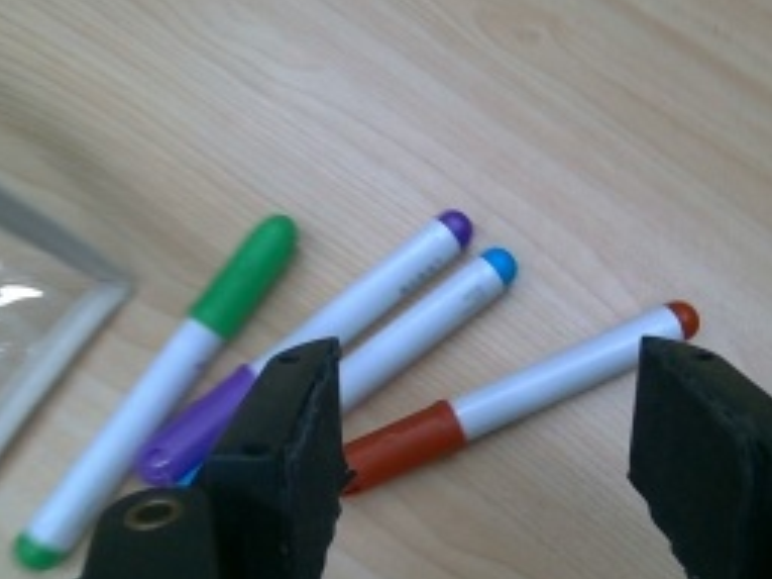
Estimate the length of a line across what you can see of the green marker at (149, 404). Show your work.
Physical span ~ 13.5 cm
Edge pixels: (27, 566), (289, 221)
Span in pixels = sqrt((289 - 27)**2 + (566 - 221)**2) = 433 px
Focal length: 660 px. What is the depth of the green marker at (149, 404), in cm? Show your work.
Depth = focal length * physical span / span in pixels = 660 * 13.5 / 433 = 20.6 cm
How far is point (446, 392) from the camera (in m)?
0.223
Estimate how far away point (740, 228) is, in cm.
24.2
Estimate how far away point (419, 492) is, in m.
0.214
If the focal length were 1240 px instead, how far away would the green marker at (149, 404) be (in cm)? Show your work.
Depth = focal length * physical span / span in pixels = 1240 * 13.5 / 433 = 38.7 cm
